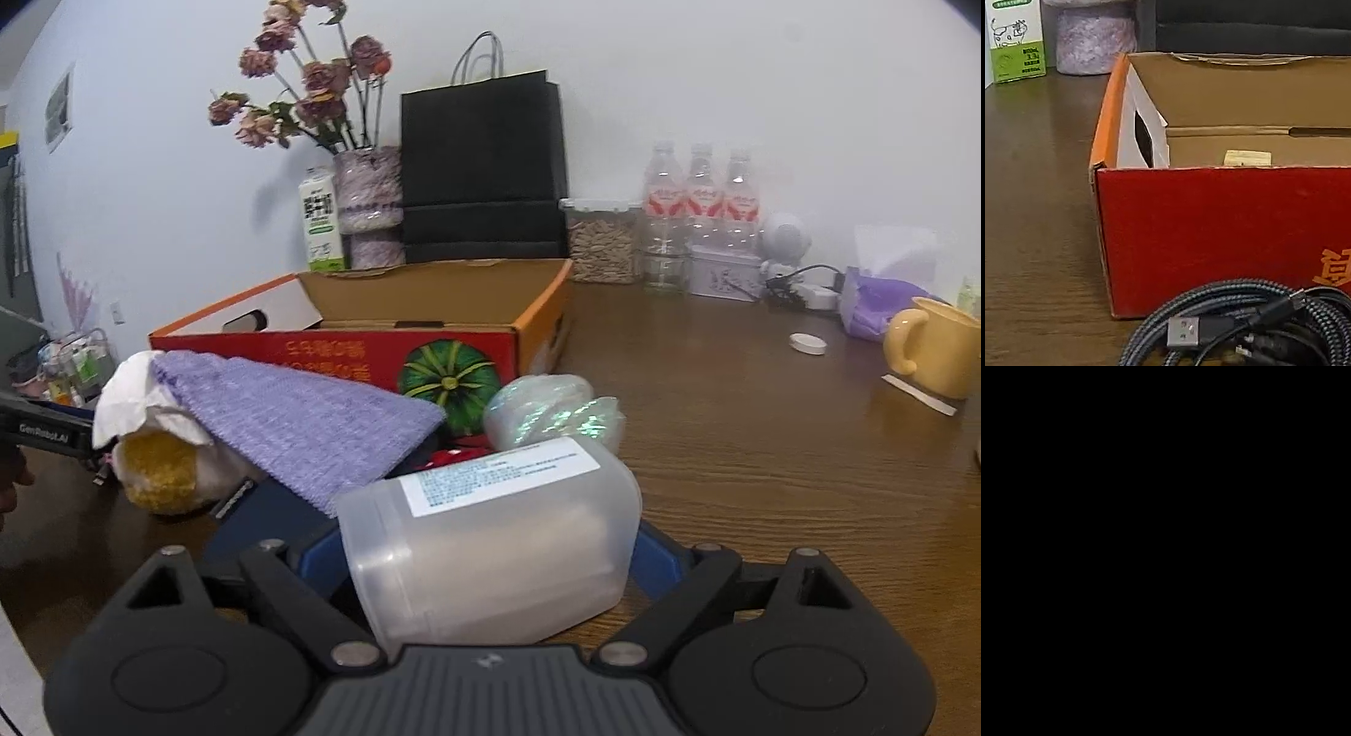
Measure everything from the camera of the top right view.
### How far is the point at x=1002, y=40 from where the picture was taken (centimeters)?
62.6 centimeters.

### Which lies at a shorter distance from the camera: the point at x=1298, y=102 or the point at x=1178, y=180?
The point at x=1178, y=180.

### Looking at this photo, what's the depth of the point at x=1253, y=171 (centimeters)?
17.4 centimeters.

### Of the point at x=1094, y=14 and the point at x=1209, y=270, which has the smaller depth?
The point at x=1209, y=270.

